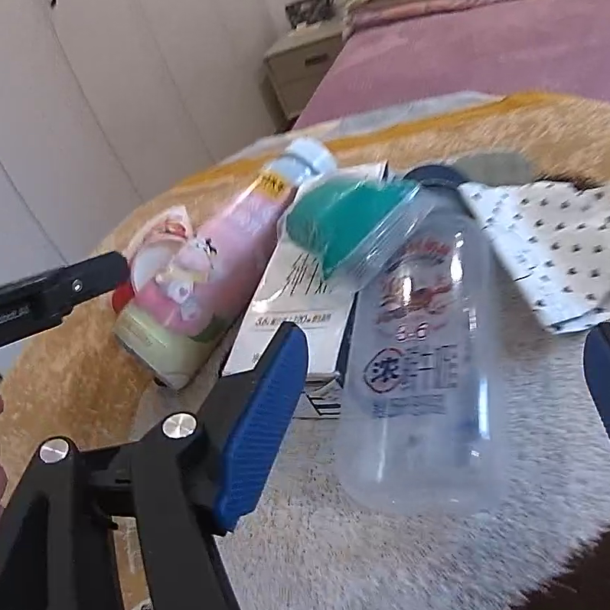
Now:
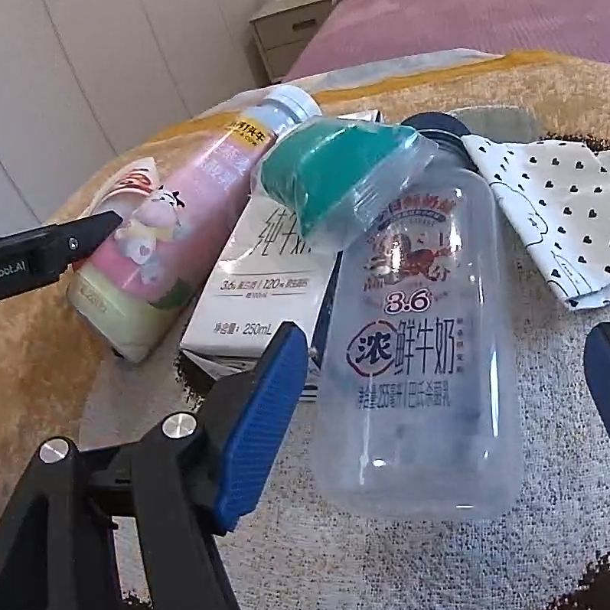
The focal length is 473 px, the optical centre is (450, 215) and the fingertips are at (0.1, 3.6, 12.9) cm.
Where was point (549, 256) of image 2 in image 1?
[535, 288]
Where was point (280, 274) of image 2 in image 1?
[306, 311]
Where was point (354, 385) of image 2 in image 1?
[370, 401]
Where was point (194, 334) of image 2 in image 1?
[234, 364]
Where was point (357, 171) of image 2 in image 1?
[368, 224]
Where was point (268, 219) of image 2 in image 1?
[294, 263]
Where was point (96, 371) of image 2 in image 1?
[140, 398]
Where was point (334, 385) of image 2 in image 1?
[355, 403]
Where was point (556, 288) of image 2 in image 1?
[540, 316]
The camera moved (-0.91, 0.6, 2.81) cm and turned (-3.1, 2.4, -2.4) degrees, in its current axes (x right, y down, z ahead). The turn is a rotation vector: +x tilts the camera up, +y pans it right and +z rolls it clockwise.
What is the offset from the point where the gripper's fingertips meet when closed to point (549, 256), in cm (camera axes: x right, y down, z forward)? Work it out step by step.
Match in image 1: (535, 288)
Lens distortion: small
Corrected for the turn = (535, 288) rotated by (3.1, -2.4, 2.4) degrees = (512, 265)
Shift in x = 512 - 549 = -37 px
Pixels from centre = 512 - 450 = 62 px
Depth = (focal length * move right - pixels from centre * move ahead) / shift = (473 * (-0.91) - 62 * 2.81) / (-37) = (-430.43 - 174.22) / (-37) = -604.65 / (-37) = 16.3 cm
Right of the camera = (x - centre x) * depth / focal length = (549 - 450) * 16.3 / 473 = 3.4 cm
Down from the camera = (y - centre y) * depth / focal length = (256 - 215) * 16.3 / 473 = 1.4 cm
Offset = (right, down, depth) - fingertips = (3.4, 1.4, 16.3) - (0.1, 3.6, 12.9) = (3.3, -2.2, 3.4) cm
Between the fingers? no
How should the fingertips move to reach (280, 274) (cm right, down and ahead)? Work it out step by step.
Match in image 1: (306, 311)
Lens distortion: small
Corrected for the turn = (306, 311) rotated by (3.1, -2.4, 2.4) degrees = (282, 279)
Shift in y = 279 - 274 = 5 px, too small to triangulate
Estimated depth ~ 15.6 cm
Right of the camera ~ -5.9 cm
Down from the camera ~ 2.0 cm
Offset = (right, down, depth) - fingertips = (-5.9, 2.0, 15.6) - (0.1, 3.6, 12.9) = (-6.0, -1.6, 2.7) cm
Between the fingers? no
